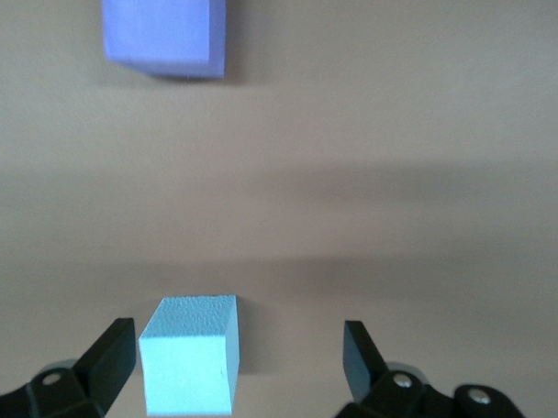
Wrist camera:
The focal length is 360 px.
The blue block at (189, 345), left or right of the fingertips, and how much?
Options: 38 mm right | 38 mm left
38 mm left
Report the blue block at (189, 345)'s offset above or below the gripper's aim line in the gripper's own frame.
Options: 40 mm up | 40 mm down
40 mm down
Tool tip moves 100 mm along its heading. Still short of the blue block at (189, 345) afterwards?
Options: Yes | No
No
